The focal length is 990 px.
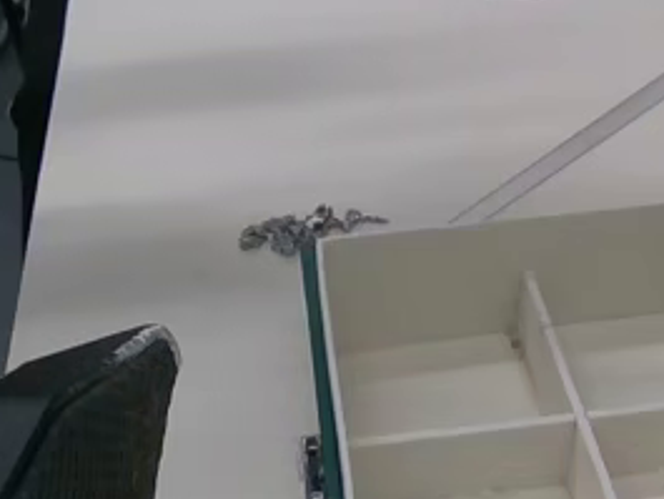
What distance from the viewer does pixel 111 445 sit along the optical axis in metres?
0.084

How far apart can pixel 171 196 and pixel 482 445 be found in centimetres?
24.5

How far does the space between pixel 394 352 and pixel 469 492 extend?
0.079 metres

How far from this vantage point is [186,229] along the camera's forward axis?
48.1 centimetres

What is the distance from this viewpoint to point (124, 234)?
48.2cm

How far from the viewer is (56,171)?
1.747 feet

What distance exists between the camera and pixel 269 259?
456 millimetres

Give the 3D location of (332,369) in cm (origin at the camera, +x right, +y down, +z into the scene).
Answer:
(0.0, 3.8, 30.9)

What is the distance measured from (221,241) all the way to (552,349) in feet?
0.604

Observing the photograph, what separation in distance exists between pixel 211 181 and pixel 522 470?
0.248 meters

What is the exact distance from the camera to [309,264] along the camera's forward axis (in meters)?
0.360

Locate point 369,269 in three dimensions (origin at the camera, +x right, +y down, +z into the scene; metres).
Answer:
(0.015, 0.008, 0.370)

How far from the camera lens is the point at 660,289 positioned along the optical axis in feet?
1.276

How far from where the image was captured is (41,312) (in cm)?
44.0

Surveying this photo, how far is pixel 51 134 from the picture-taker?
564mm

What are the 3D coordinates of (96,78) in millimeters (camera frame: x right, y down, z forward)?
(-139, -101, 611)
